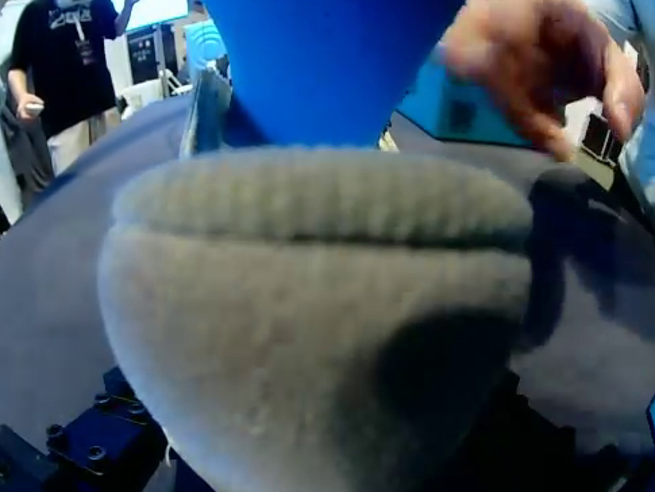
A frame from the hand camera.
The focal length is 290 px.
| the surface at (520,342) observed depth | 132 millimetres |
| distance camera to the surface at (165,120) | 480 millimetres |
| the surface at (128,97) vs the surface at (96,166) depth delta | 2808 millimetres |
